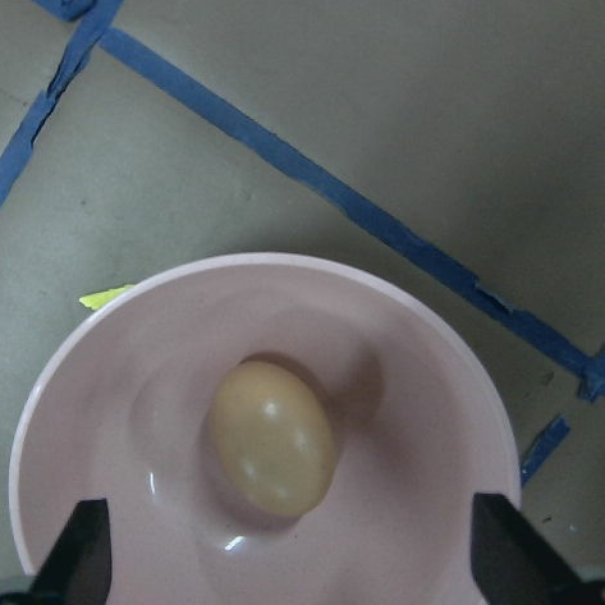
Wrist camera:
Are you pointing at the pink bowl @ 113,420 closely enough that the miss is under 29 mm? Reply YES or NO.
NO

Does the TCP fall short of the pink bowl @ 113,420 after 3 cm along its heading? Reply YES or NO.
YES

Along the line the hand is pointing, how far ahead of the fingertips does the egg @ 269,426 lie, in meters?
0.047

